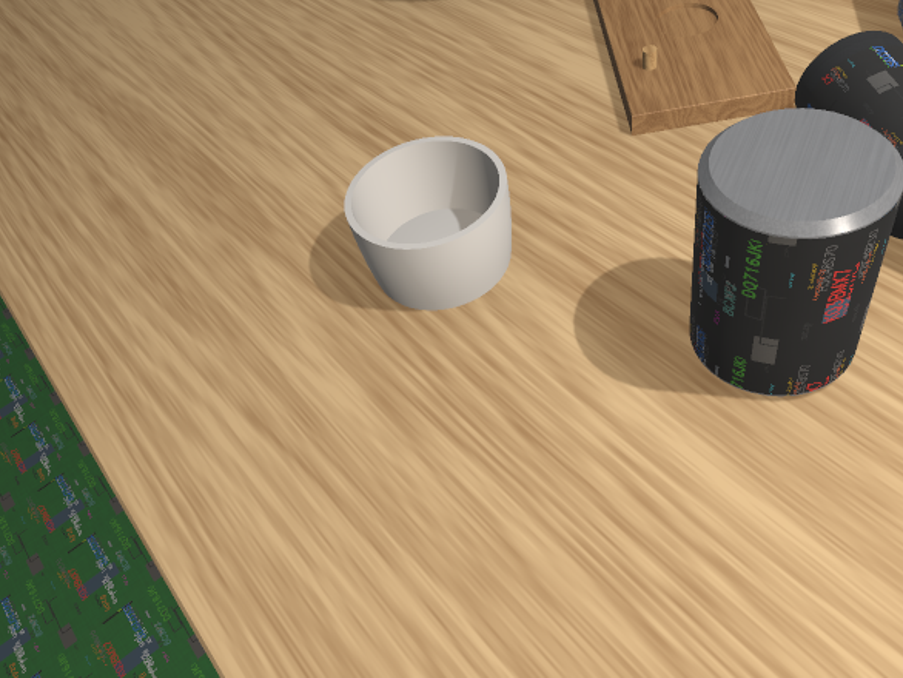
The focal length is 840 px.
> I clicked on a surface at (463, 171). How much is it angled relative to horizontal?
About 86 deg
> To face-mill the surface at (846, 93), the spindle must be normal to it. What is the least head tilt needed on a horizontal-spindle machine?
About 45 deg
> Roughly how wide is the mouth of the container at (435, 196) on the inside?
About 81 mm
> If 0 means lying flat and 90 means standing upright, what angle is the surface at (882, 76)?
About 12 deg
